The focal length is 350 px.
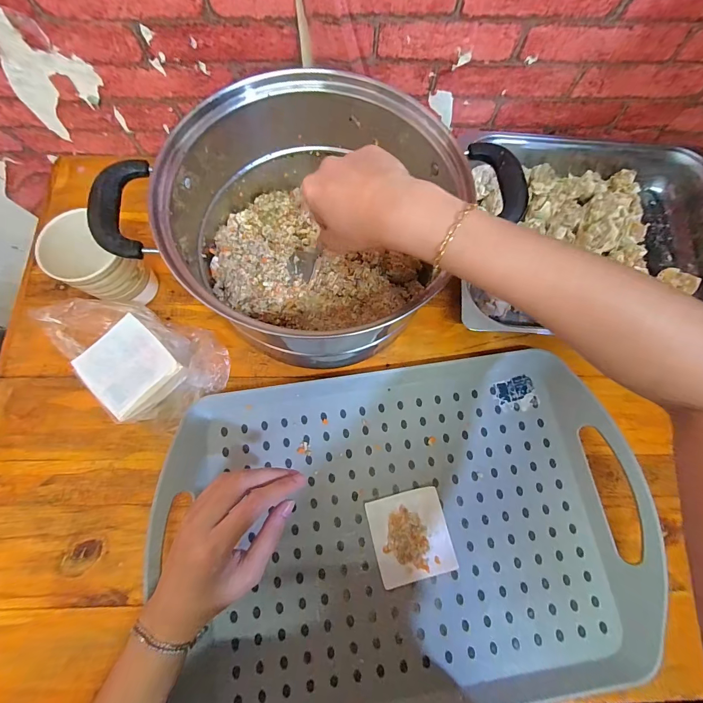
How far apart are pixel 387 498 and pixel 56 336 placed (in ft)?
1.264

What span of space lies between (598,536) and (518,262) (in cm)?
30.2

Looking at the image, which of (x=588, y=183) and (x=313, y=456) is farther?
(x=588, y=183)

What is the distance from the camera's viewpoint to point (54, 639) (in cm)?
30.9

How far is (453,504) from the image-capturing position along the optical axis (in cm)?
35.2

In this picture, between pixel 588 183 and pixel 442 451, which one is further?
pixel 588 183

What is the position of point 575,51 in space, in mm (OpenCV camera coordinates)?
(226, -303, 352)

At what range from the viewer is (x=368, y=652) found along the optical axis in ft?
1.024

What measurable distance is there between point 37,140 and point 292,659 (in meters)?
0.653

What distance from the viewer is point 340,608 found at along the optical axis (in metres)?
0.323

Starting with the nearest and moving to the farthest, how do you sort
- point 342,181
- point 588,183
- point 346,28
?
point 342,181, point 346,28, point 588,183

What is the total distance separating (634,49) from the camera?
1.152 feet

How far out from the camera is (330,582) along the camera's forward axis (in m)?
0.329

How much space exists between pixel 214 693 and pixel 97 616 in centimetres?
12.7

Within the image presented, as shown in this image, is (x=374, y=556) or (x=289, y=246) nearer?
(x=374, y=556)

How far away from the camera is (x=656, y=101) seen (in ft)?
1.328

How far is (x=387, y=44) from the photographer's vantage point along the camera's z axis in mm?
344

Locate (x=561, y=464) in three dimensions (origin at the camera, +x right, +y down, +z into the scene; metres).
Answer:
(0.217, 0.117, 0.360)

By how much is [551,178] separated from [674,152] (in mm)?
137

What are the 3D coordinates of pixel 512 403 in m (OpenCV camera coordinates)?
(0.176, 0.057, 0.381)

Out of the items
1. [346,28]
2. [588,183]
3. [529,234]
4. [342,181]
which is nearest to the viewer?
[529,234]

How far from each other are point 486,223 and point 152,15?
361mm

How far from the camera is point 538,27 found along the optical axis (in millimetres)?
333
